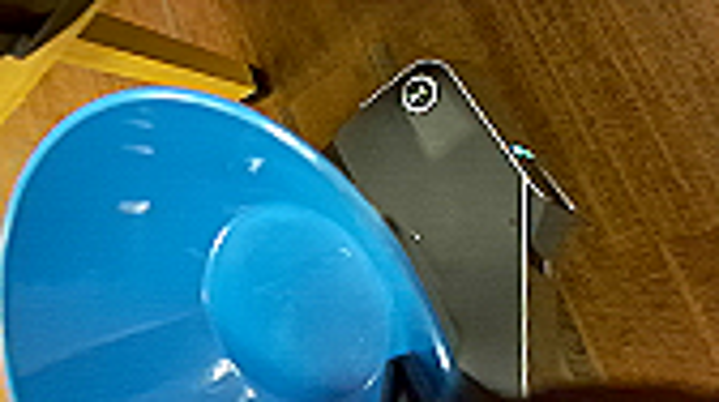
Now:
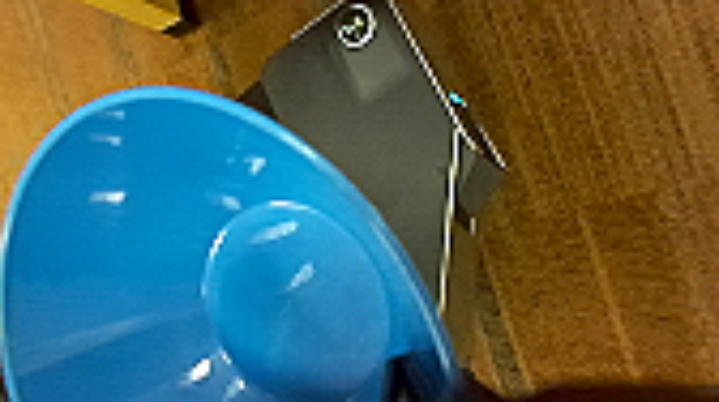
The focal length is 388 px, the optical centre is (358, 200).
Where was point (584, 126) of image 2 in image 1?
[656, 159]
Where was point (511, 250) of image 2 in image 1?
[590, 285]
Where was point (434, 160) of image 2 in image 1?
[505, 212]
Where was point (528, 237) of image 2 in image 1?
[608, 271]
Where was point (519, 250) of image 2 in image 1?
[600, 285]
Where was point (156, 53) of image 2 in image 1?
hidden
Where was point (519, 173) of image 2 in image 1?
[591, 208]
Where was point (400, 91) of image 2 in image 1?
[466, 149]
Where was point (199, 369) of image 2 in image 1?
out of view
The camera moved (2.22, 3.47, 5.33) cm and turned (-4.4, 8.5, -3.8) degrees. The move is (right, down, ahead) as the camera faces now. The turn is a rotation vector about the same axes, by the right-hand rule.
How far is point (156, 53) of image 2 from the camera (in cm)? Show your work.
Same point in image 1: hidden, so can't triangulate
Estimated depth ≈ 103.1 cm
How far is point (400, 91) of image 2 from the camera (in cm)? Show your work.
Same point in image 1: (466, 149)
Lens distortion: small
With the camera's turn undone = (466, 149) rotated by (4.4, -8.5, 3.8) degrees = (411, 126)
Disparity in y = 126 − 91 = 35 px
Pixels from centre = 126 − 200 = -74 px
Depth = (focal length × move down − pixels from centre × move ahead) ÷ disparity = (388 × 3.47 − (-74) × 5.33) ÷ 35 = (1346.36 − (-394.42)) ÷ 35 = 1740.78 ÷ 35 = 49.7 cm
